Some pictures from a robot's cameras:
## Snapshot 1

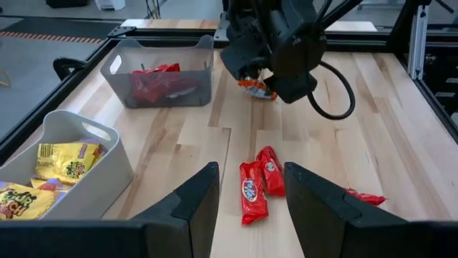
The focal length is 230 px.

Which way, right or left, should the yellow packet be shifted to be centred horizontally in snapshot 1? right
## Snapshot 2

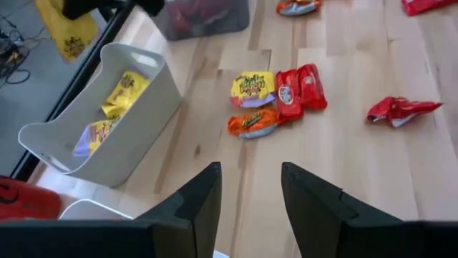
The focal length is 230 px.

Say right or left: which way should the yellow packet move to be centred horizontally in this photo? right
